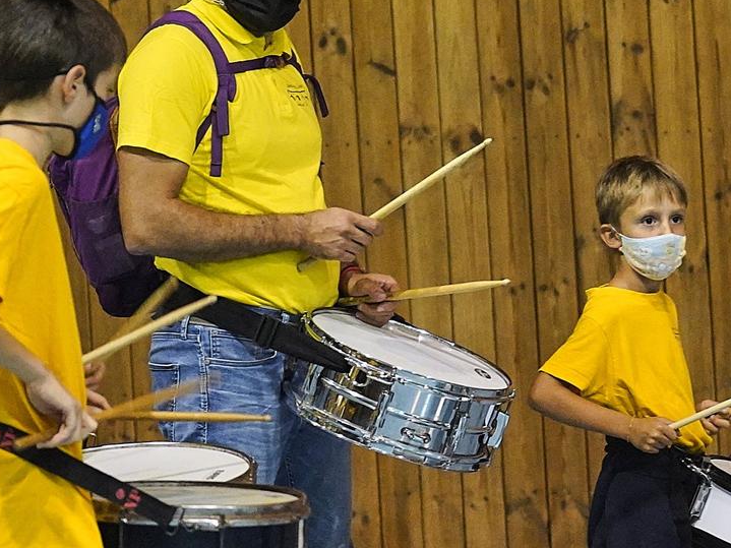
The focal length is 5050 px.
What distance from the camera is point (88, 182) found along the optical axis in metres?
10.1

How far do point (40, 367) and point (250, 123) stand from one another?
8.64 ft

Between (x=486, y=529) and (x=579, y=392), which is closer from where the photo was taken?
(x=579, y=392)

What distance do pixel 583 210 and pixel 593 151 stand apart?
0.19 metres

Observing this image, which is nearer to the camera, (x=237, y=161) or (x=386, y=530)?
(x=237, y=161)

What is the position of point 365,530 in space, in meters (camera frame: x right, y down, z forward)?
(0.00, 0.85, 16.83)

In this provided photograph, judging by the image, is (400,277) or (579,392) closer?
(579,392)

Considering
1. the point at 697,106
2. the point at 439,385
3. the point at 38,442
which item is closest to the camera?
the point at 38,442

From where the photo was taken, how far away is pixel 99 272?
10213 mm

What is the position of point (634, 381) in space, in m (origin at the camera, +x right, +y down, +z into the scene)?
(0.59, 0.24, 11.06)

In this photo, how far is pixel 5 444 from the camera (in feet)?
24.7

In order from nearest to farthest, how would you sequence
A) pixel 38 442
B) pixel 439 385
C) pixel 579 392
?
pixel 38 442 < pixel 439 385 < pixel 579 392

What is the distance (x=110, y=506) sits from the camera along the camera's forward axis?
26.1 ft

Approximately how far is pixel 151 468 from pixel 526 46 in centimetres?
745

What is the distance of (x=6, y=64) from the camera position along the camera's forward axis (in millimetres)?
7753

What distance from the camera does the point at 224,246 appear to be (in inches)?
382

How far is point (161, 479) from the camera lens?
8787 mm

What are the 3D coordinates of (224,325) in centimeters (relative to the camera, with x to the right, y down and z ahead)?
(-27, 10, 980)

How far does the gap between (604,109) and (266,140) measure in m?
6.13

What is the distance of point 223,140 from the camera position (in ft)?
32.6

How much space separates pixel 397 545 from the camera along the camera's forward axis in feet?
54.8

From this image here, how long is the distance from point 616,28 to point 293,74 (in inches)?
233

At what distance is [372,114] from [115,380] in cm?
138
